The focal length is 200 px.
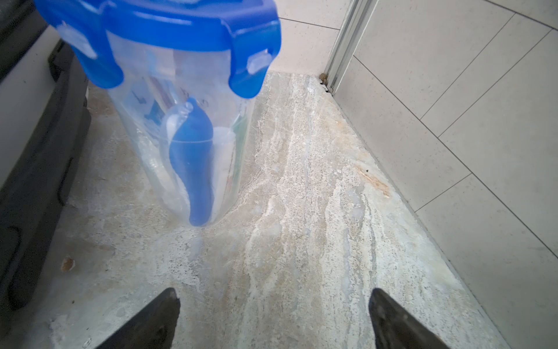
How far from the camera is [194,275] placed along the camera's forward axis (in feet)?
0.511

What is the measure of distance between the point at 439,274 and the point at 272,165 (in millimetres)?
210

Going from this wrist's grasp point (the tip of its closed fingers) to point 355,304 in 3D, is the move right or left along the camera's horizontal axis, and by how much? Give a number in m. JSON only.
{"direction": "right", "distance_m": 0.077}

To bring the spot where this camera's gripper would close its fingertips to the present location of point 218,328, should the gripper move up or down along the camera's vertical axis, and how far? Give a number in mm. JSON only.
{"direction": "down", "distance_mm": 43}

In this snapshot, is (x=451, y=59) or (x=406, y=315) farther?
(x=451, y=59)

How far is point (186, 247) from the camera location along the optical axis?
16.6 cm

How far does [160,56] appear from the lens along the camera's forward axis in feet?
0.213

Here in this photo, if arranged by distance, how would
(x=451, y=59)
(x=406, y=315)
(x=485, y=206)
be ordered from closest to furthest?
(x=406, y=315), (x=485, y=206), (x=451, y=59)

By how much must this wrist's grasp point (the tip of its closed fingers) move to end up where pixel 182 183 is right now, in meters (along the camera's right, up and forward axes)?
(-0.055, 0.053, 0.032)

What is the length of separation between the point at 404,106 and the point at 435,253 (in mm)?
216

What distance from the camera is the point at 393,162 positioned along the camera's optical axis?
13.37 inches

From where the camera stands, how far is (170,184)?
0.430 feet

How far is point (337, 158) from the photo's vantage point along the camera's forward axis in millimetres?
276

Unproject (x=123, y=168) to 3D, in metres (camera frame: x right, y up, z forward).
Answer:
(-0.145, 0.018, 0.195)

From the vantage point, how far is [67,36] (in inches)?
2.55

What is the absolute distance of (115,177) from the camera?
0.188m

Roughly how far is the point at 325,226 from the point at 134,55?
19.4 cm

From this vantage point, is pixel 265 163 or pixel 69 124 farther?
pixel 265 163

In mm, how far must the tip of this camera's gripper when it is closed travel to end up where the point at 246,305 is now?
69

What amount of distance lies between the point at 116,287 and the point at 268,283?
112mm

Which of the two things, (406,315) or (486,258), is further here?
(486,258)

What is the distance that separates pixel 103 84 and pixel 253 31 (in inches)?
2.31

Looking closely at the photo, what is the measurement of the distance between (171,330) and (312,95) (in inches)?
14.71

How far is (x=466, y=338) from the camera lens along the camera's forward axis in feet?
0.568

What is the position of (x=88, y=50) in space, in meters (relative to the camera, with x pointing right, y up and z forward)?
(-0.058, 0.042, 0.064)

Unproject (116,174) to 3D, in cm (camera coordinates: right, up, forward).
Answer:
(-14.8, 1.3, 19.0)

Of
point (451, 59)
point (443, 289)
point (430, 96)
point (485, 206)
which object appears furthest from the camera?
point (430, 96)
